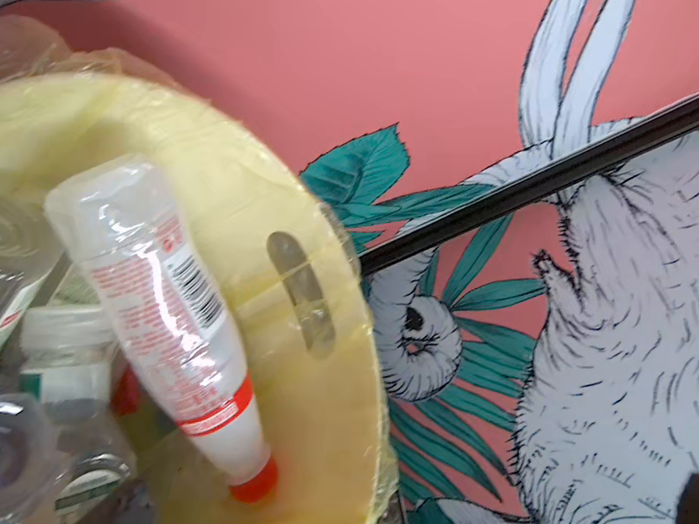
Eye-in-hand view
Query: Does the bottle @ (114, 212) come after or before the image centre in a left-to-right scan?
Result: Before
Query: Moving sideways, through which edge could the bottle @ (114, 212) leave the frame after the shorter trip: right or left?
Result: Left
